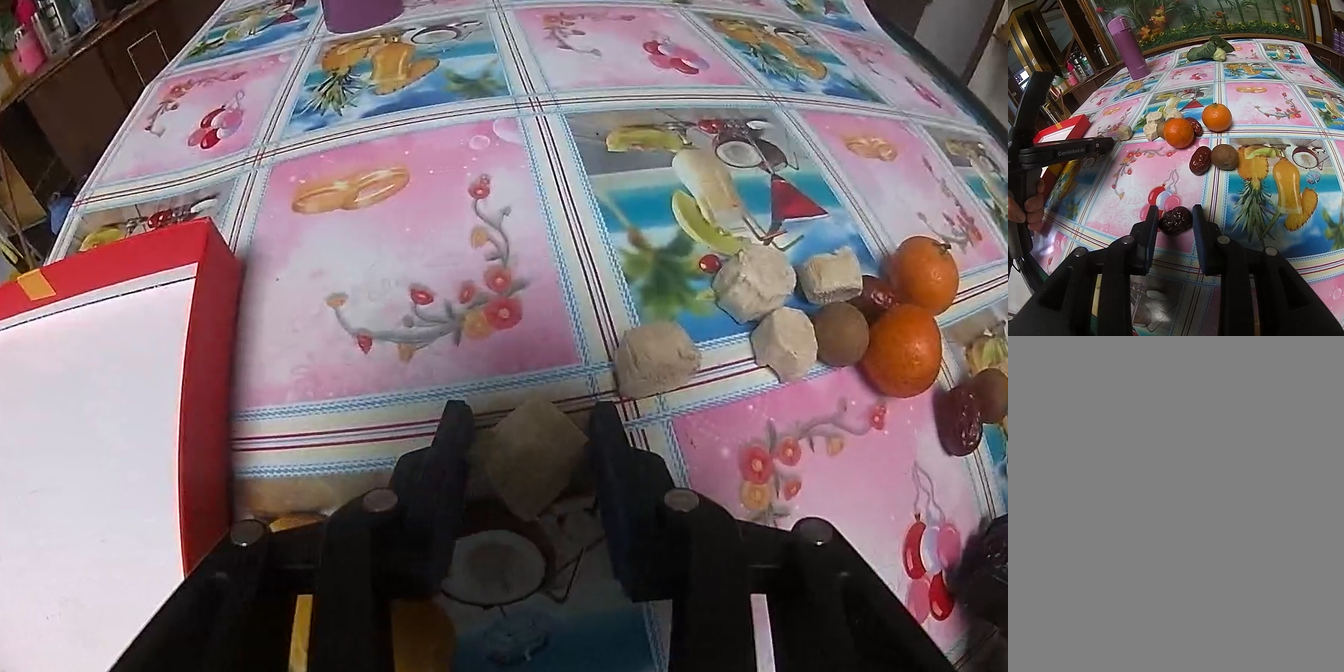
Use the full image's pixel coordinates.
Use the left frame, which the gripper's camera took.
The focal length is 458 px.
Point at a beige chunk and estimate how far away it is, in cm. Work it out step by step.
Pixel: (536, 455)
Edges: (484, 430), (569, 484)
Size in the image = √((569 - 484)² + (484 - 430)²) = 101 px
True size ≈ 2.5 cm
Depth = focal length × true size / size in the image = 458 × 2.5 / 101 = 11.3 cm
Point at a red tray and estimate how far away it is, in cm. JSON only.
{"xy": [219, 314], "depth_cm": 13.0}
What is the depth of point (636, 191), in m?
0.182
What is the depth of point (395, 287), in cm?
15.7
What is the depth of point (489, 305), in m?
0.153
